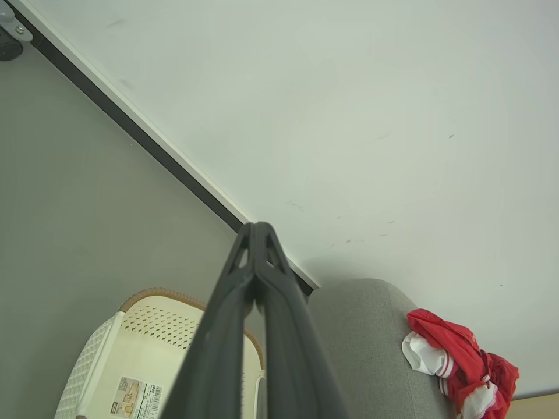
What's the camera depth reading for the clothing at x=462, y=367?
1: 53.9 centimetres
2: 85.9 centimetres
1: 53.9 centimetres
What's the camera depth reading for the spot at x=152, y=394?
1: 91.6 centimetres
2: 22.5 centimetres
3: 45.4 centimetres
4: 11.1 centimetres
3: 45.4 centimetres
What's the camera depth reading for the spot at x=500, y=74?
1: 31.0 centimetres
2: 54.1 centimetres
2: 54.1 centimetres
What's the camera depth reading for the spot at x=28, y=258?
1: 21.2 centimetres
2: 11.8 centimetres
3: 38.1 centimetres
3: 38.1 centimetres
